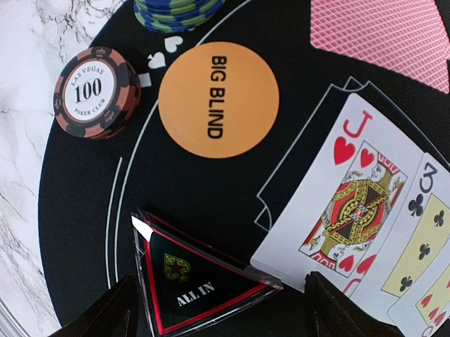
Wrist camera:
How much is the width of the orange Big Blind button?
Options: 0.048m | 0.010m | 0.022m
0.048m
camera to the card at column 333, row 226 distance pls
Options: 0.095m | 0.309m | 0.053m | 0.171m
0.095m
i need the depth for the orange Big Blind button
Options: 0.158m | 0.093m
0.093m
